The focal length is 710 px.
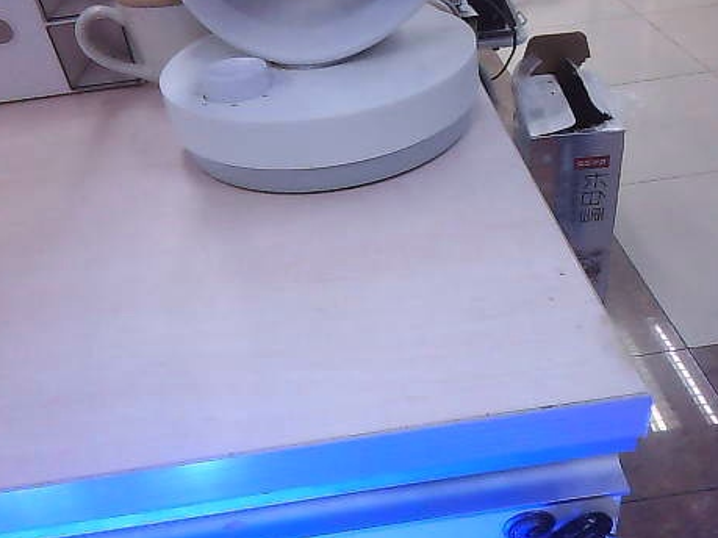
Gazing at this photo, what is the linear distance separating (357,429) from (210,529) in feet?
0.27

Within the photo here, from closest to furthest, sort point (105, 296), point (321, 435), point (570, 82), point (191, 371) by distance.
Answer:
point (321, 435) < point (191, 371) < point (105, 296) < point (570, 82)

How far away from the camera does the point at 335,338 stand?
0.32m

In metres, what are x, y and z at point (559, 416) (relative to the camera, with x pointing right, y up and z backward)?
(0.077, -0.057, -0.269)

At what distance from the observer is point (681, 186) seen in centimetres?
173.4

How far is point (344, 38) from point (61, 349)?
238 millimetres

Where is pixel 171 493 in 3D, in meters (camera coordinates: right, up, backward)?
(-0.072, -0.087, -0.276)

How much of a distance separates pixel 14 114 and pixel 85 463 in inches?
15.75

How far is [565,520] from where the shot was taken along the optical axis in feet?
1.02

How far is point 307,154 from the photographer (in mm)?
401

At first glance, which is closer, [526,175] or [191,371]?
[191,371]

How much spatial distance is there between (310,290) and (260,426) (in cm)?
8.6

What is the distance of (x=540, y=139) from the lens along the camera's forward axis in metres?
1.24

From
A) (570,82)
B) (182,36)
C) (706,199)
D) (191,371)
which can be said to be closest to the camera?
(191,371)

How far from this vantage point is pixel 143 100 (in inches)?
22.63

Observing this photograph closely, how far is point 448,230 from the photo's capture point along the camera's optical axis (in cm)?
37.3

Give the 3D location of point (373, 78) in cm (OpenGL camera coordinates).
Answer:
(0.8, 11.1, -42.0)

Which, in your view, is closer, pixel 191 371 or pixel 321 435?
pixel 321 435

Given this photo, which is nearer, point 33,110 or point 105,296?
point 105,296

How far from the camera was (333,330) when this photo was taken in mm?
320

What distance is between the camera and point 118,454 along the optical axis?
10.91 inches

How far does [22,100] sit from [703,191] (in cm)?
156.1

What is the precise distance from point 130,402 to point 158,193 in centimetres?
18.3
